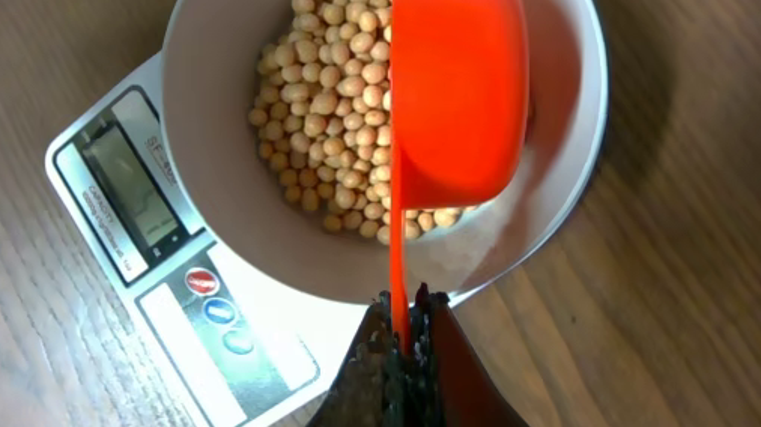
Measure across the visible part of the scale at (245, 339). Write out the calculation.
True size ~ 15.4 cm
Edges: (78, 117), (307, 400)
Apparent size = sqrt((307 - 78)**2 + (400 - 117)**2) = 364 px
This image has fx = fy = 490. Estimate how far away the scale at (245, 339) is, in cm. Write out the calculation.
Distance = focal length * true size / apparent size = 490 * 15.4 / 364 = 20.7 cm
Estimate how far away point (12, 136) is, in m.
0.228
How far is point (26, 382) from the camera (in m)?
0.223
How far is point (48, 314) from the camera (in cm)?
22.4
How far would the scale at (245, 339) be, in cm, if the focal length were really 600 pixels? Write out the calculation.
Distance = focal length * true size / apparent size = 600 * 15.4 / 364 = 25.4 cm
